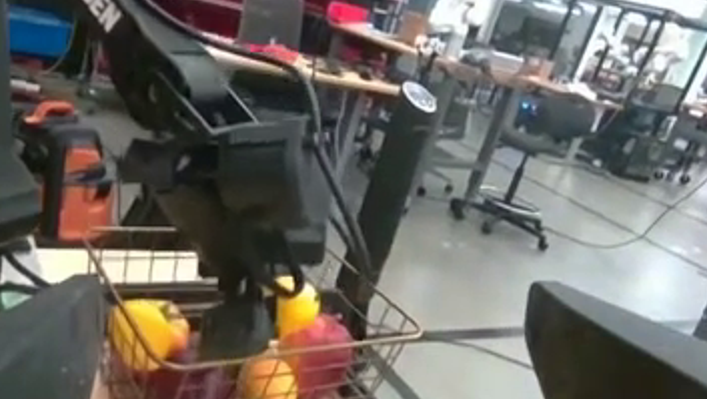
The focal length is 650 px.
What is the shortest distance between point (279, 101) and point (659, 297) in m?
2.572

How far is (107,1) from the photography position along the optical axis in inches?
17.84

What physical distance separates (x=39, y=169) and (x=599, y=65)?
5735 mm

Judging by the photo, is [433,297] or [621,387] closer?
[621,387]

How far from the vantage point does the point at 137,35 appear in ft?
1.462

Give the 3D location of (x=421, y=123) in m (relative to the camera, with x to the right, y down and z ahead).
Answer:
(0.204, -0.241, 2.094)

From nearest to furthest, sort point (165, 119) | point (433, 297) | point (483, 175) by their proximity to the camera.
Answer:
point (165, 119) < point (433, 297) < point (483, 175)

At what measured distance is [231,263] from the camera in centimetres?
50.9

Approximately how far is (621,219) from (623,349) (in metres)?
5.744

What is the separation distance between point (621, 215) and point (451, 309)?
2957 millimetres

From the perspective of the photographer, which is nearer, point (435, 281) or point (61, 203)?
point (61, 203)

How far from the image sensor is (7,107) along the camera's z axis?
53.8 centimetres

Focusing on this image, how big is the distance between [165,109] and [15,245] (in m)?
0.253

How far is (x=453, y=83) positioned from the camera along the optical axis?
153.21 inches

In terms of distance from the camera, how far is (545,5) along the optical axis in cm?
587.7

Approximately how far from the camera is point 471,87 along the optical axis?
4.509 m

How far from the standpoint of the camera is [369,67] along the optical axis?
4201mm

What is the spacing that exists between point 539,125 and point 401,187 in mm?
2705

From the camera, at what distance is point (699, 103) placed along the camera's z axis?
19.202 ft

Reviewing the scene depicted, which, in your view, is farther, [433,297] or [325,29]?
[325,29]

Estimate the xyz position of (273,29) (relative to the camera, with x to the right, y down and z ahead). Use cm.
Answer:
(-48.4, -101.2, 380.6)

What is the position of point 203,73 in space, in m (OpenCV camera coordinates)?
(-0.110, -0.092, 0.461)

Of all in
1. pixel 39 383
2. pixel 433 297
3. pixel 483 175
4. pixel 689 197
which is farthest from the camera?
pixel 689 197
